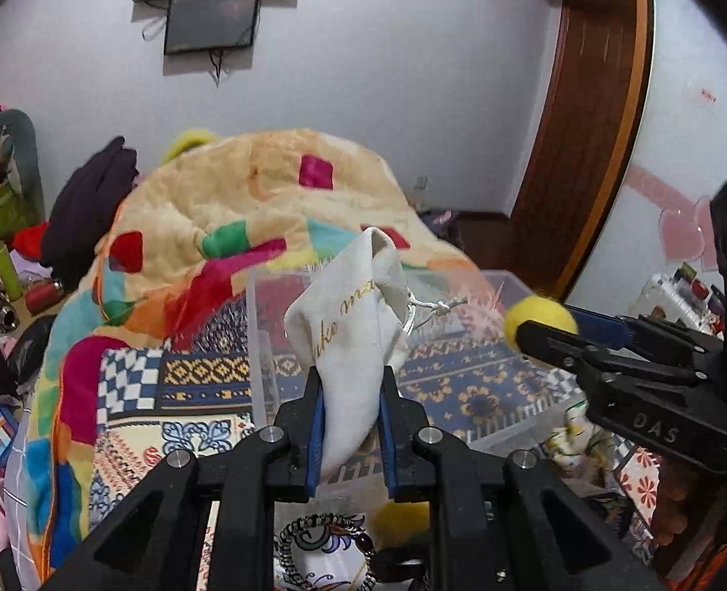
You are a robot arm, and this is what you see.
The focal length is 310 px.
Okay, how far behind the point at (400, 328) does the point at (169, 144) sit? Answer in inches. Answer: roughly 38.5 inches
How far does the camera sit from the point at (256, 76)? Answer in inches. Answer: roughly 42.3 inches
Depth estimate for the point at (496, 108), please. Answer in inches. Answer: roughly 63.0 inches
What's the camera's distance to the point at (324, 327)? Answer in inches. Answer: roughly 4.6 inches
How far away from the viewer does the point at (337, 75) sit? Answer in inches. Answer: roughly 47.5 inches
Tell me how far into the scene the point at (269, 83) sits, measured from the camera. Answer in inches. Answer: roughly 44.2 inches
